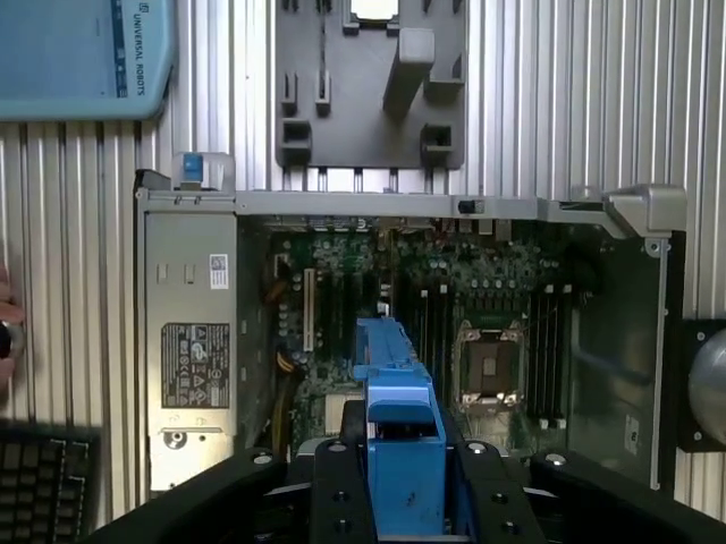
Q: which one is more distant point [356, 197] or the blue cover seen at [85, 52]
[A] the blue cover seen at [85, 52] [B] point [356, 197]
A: [A]
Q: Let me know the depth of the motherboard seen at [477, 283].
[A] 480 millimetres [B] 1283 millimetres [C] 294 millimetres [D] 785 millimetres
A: [A]
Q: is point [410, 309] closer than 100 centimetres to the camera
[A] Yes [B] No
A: [A]
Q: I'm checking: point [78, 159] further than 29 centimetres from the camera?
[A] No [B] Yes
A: [B]
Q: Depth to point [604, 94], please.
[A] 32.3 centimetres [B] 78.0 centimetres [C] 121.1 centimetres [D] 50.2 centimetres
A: [D]
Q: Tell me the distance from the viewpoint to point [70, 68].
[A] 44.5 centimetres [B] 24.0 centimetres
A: [A]
